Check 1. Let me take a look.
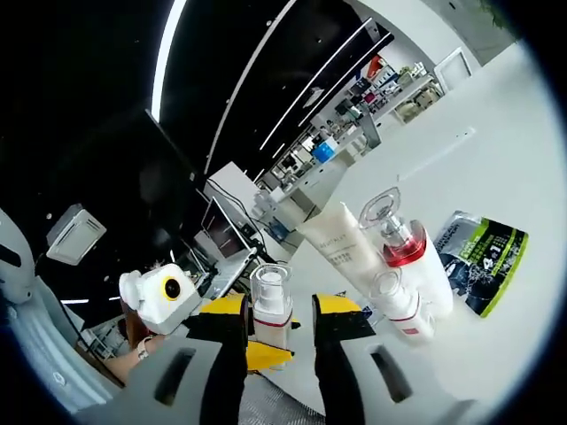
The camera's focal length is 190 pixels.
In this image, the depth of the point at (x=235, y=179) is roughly 15ft.
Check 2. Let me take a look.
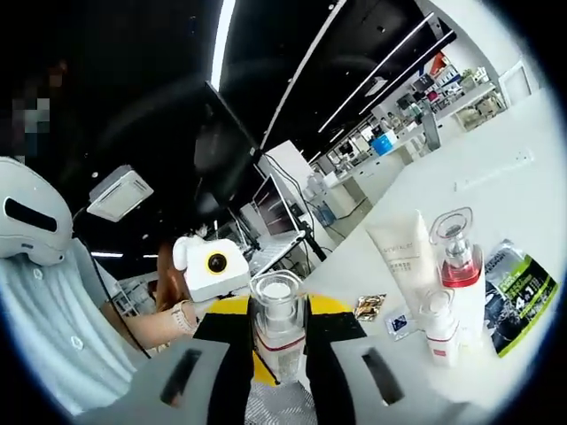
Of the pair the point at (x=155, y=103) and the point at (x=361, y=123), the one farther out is the point at (x=361, y=123).
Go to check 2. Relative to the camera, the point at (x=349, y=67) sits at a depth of 9ft.
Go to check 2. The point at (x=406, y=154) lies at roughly 8ft from the camera.
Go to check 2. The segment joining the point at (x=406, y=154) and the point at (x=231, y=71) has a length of 9ft.
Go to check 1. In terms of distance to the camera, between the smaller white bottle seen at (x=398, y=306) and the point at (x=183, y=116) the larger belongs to the point at (x=183, y=116).
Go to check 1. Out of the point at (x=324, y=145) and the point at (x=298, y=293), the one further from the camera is the point at (x=324, y=145).
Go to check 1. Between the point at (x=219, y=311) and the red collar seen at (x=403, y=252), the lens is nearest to the point at (x=219, y=311).
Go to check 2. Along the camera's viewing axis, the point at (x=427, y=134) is 5ft out.
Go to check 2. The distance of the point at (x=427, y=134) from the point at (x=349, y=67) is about 8ft.
